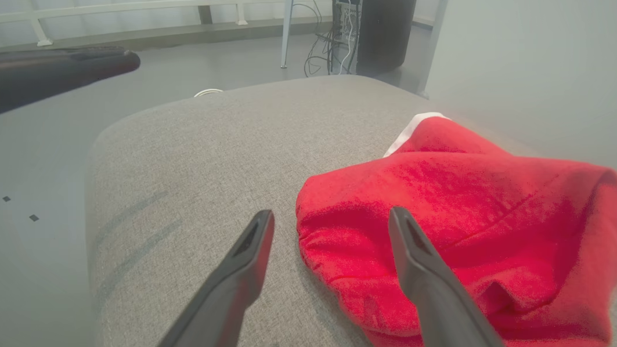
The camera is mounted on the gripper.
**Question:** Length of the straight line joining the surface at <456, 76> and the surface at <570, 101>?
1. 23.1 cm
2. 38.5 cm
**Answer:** 1. 23.1 cm

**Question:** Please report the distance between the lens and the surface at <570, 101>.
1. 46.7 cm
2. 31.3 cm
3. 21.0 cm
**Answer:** 1. 46.7 cm

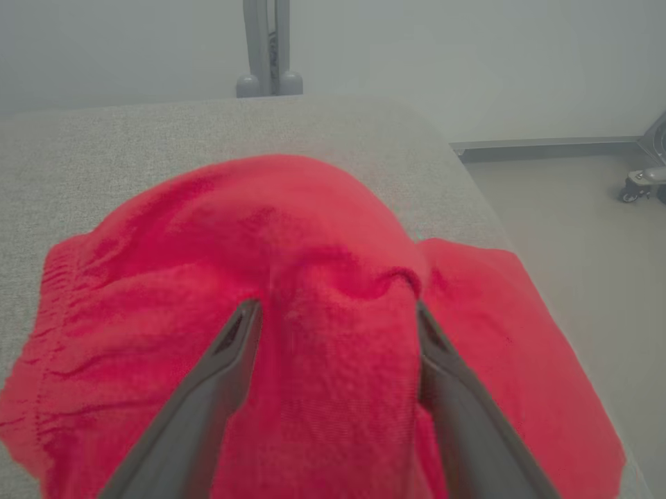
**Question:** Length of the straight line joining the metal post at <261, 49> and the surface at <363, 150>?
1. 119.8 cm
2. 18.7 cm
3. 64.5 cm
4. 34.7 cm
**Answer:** 4. 34.7 cm

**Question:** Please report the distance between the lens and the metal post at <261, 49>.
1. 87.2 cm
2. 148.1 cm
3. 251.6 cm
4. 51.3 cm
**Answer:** 4. 51.3 cm

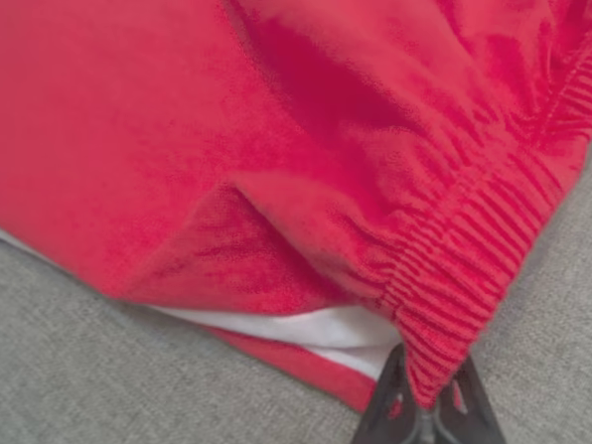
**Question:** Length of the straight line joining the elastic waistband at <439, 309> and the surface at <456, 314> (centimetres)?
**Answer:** 0.3 cm.

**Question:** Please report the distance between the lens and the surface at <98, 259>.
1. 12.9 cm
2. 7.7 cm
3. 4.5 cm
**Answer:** 1. 12.9 cm

